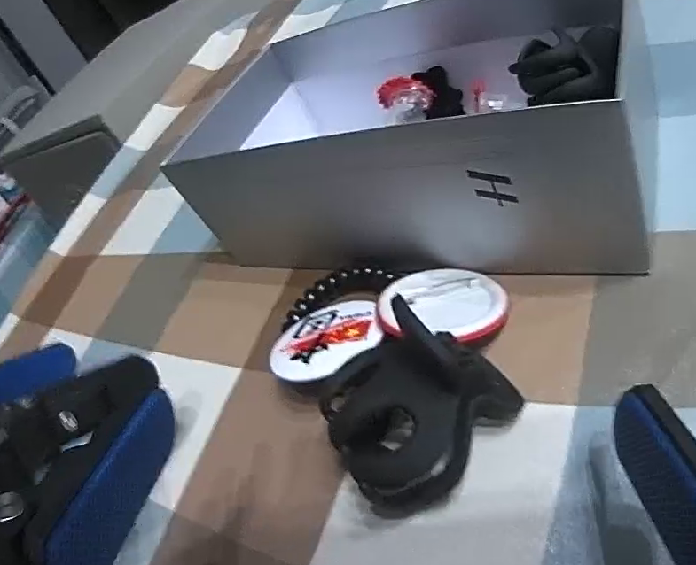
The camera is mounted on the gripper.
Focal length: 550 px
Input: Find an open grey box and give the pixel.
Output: (444, 200)
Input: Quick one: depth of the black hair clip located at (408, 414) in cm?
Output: 13.6 centimetres
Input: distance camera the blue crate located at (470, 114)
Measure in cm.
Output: I don't see a blue crate.
